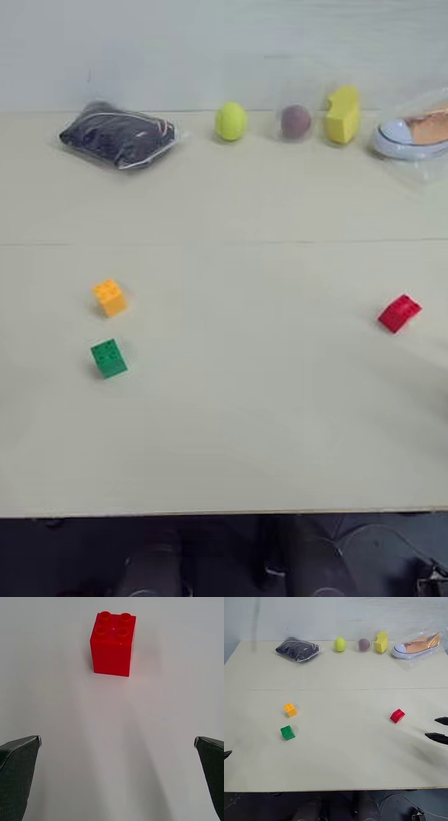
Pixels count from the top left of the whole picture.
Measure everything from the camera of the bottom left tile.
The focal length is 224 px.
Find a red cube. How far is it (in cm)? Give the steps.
Location: (113, 635)
Edges: (107, 674), (114, 614)
Span in the image = √((114 - 107)² + (674 - 614)²) = 60 px
Physical span ≈ 4.6 cm
Depth = focal length · physical span / span in the image = 224 · 4.6 / 60 = 17.2 cm
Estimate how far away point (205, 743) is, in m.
0.092
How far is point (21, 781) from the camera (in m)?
0.079
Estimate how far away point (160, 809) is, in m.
0.133
